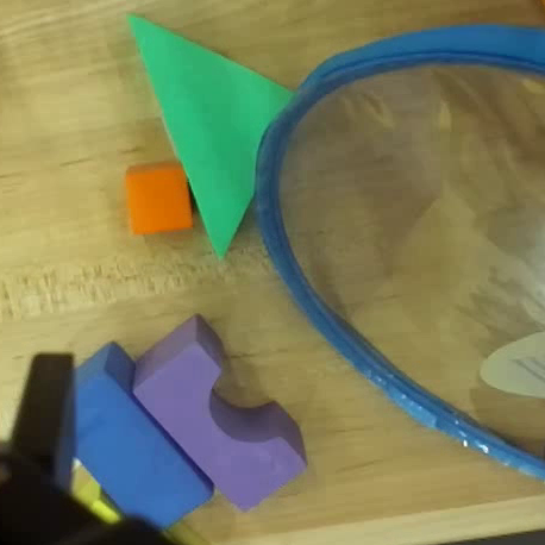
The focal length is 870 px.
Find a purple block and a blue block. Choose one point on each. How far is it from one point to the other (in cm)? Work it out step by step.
Purple block: at (242, 444), depth ≈ 37.5 cm
Blue block: at (151, 482), depth ≈ 38.1 cm
Difference across the image ≈ 4.3 cm
Depth difference = 38.1 − 37.5 = 0.6 cm
Distance = √(difference across the image² + depth difference²) = √(4.3² + 0.6²) = 4.3 cm
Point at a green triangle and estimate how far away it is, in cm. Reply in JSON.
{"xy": [220, 101], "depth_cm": 33.6}
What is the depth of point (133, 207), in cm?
36.6
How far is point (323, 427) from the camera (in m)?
0.418
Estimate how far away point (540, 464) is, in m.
0.360
